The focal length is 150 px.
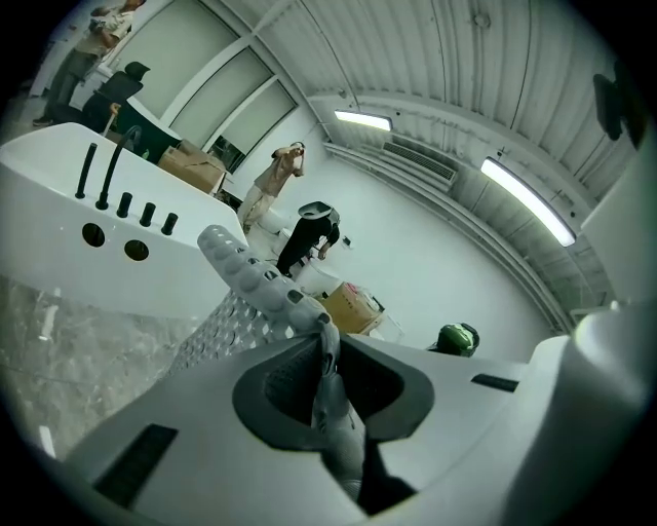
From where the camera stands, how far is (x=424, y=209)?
2.379 metres

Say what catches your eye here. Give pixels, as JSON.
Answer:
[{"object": "bathtub", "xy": [72, 248]}]

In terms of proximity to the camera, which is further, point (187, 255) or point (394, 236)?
point (394, 236)

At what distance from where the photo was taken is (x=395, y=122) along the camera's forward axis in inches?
68.03

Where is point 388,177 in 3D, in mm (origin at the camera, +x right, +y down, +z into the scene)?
(1198, -1660, 2721)

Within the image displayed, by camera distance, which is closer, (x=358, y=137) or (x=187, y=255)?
(x=187, y=255)

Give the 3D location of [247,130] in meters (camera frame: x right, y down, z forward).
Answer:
(-1.606, -2.628, 2.364)

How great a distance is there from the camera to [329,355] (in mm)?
98

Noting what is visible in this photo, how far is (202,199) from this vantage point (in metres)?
0.870

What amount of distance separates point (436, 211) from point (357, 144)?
222.4cm

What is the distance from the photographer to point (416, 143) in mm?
1799

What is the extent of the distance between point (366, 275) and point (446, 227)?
62.04 inches

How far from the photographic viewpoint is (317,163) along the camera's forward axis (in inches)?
143.23

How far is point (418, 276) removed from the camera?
7.343 feet

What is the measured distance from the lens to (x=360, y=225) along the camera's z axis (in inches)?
112.49

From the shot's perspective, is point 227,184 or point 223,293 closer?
point 223,293

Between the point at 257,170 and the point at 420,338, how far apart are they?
446.1 cm

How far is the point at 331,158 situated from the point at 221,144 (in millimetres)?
2597
